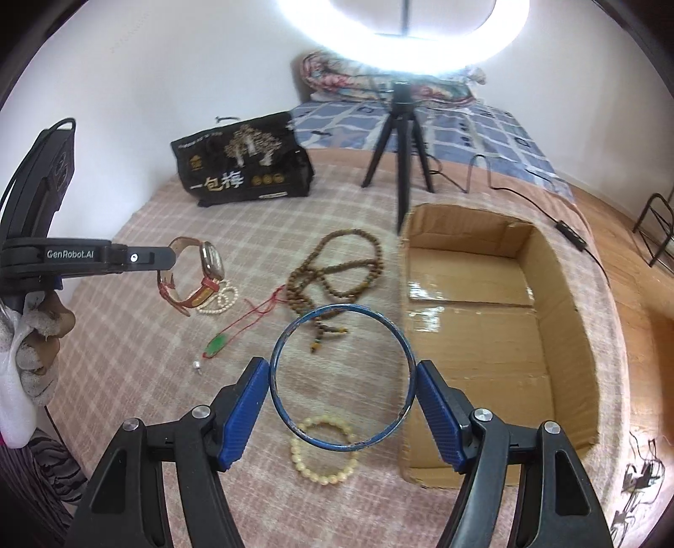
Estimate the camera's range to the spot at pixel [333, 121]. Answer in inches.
27.2
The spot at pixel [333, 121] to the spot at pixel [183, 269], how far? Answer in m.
0.661
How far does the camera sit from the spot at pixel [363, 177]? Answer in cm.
42.3
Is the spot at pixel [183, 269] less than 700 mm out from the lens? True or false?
true
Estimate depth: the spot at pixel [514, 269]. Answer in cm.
26.7
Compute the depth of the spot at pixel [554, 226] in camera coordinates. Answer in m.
0.323
